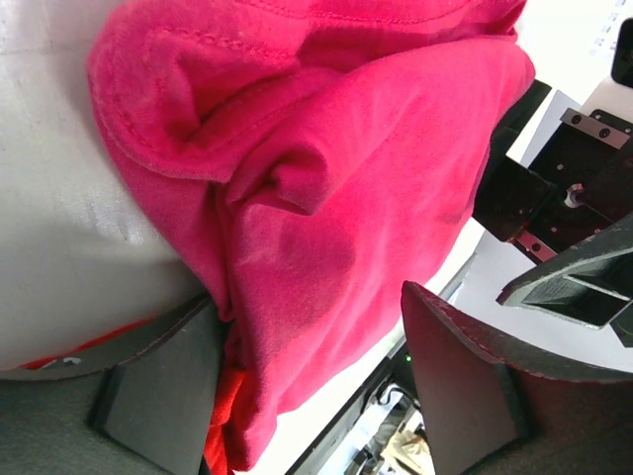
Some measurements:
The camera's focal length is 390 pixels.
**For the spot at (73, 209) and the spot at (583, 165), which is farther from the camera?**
The spot at (583, 165).

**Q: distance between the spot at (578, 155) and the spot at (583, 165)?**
Approximately 0.3 inches.

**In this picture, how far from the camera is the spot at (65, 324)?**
Approximately 3.9 inches.

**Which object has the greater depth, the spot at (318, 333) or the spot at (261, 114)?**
The spot at (318, 333).

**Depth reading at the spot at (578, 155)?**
Approximately 9.9 inches.

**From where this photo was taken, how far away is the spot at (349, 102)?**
Approximately 4.0 inches.

